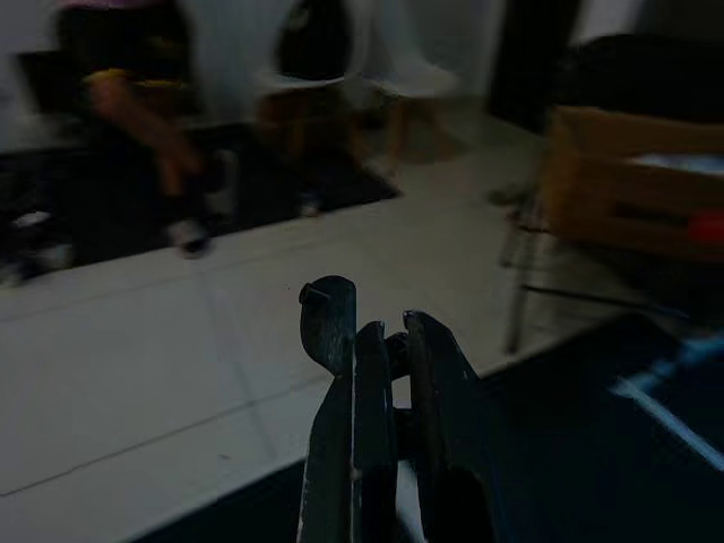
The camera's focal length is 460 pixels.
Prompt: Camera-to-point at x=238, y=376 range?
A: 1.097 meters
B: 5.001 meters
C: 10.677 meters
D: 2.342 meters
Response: A: 1.097 meters

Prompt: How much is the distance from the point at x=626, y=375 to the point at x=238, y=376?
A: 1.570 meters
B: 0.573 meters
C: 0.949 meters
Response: C: 0.949 meters

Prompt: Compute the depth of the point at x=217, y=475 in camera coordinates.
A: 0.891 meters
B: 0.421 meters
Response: A: 0.891 meters

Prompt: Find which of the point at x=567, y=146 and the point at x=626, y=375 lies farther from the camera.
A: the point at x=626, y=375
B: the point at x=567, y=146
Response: A: the point at x=626, y=375

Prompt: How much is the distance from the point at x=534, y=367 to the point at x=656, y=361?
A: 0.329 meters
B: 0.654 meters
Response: A: 0.329 meters

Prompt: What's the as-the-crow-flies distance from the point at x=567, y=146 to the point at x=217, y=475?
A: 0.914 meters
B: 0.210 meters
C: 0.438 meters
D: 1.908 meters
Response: A: 0.914 meters

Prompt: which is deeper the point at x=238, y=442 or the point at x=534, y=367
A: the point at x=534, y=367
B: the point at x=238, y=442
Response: A: the point at x=534, y=367

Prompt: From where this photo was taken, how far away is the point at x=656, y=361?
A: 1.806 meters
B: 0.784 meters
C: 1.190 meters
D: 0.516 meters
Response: C: 1.190 meters

